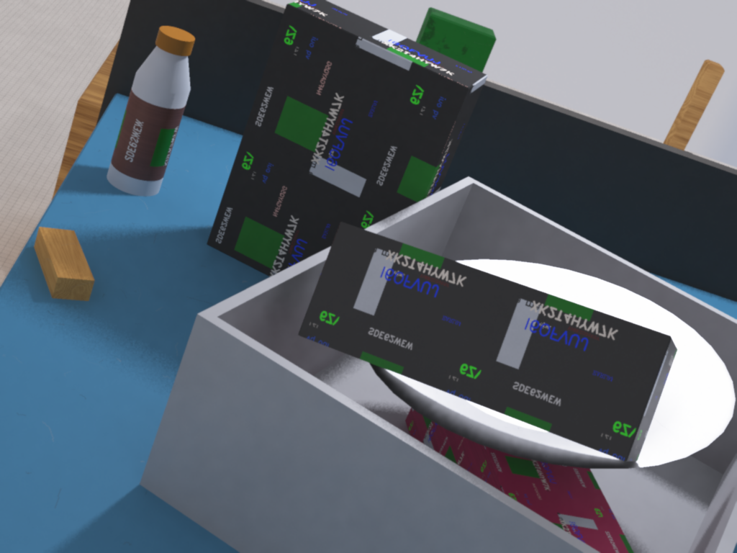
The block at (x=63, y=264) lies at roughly 840 mm from the camera.
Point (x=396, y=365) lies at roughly 667 mm from the camera.
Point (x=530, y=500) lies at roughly 683 mm from the camera.
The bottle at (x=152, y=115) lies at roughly 981 mm from the camera.
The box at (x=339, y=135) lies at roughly 911 mm from the camera.
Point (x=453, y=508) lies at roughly 601 mm from the camera.
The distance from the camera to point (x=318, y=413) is 622 mm.
